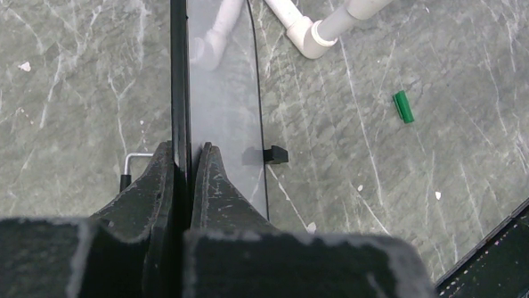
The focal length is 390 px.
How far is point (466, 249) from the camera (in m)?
0.456
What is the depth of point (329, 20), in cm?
41.4
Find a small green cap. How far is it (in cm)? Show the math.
Pixel: (402, 107)
Endpoints: (398, 92), (408, 122)
Apparent span = √((408 - 398)² + (122 - 92)²) = 32 px
True span ≈ 4.0 cm
Depth = focal length × true span / apparent span = 390 × 4.0 / 32 = 48.8 cm
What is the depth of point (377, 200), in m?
0.450
